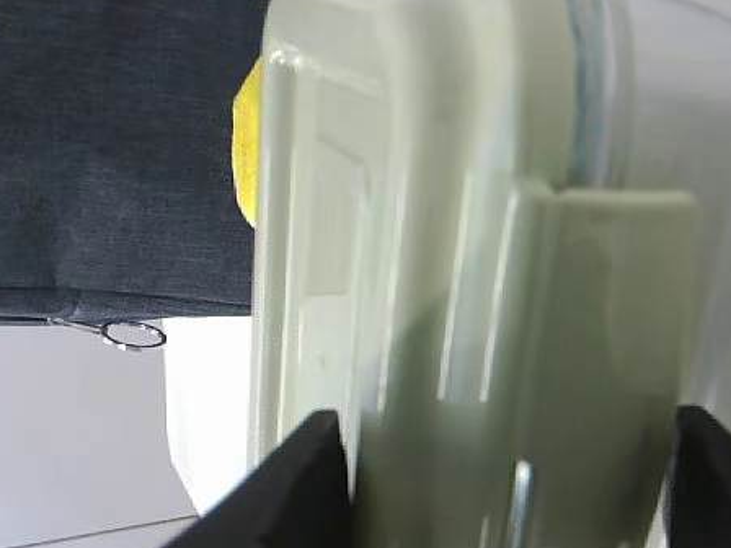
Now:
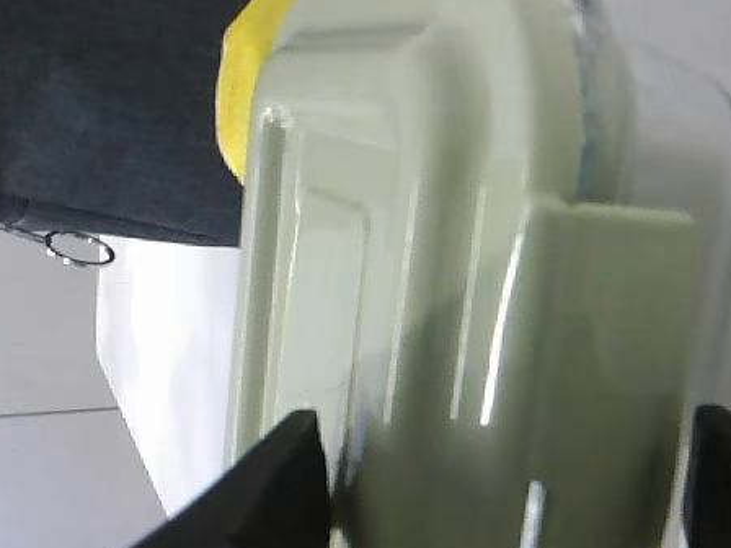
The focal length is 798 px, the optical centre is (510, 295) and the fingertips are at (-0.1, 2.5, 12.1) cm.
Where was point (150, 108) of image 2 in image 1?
[182, 190]
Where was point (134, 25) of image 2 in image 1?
[160, 116]
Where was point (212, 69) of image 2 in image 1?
[229, 141]
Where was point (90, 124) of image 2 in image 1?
[130, 212]
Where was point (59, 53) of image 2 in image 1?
[96, 149]
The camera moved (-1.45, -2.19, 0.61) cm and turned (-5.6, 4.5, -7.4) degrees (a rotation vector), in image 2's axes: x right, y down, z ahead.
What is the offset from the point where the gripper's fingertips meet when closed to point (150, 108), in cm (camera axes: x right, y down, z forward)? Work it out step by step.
Same point in image 1: (182, 190)
Lens distortion: small
With the camera's turn undone = (182, 190) rotated by (5.6, -4.5, 7.4) degrees = (121, 56)
Shift in y = 56 - 108 = -52 px
Pixels from centre = 56 - 295 = -239 px
Depth = (focal length * move down - pixels from centre * move ahead) / shift = (798 * (-2.19) - (-239) * 0.61) / (-52) = (-1747.62 - (-145.79)) / (-52) = -1601.83 / (-52) = 30.8 cm
Right of the camera: about -13.7 cm
Down from the camera: about -7.1 cm
From the fingertips = (right, down, depth) - fingertips = (-13.7, -7.1, 30.8) - (-0.1, 2.5, 12.1) = (-13.6, -9.6, 18.7) cm
Between the fingers? no
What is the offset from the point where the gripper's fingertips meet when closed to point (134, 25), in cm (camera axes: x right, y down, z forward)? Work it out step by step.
Same point in image 1: (160, 116)
Lens distortion: small
With the camera's turn undone = (160, 116) rotated by (5.6, -4.5, 7.4) degrees = (104, -28)
Shift in y = -28 - 25 = -53 px
Pixels from centre = -28 - 295 = -323 px
Depth = (focal length * move down - pixels from centre * move ahead) / shift = (798 * (-2.19) - (-323) * 0.61) / (-53) = (-1747.62 - (-197.03)) / (-53) = -1550.59 / (-53) = 29.3 cm
Right of the camera: about -13.6 cm
Down from the camera: about -9.8 cm
From the fingertips = (right, down, depth) - fingertips = (-13.6, -9.8, 29.3) - (-0.1, 2.5, 12.1) = (-13.5, -12.3, 17.2) cm
Between the fingers? no
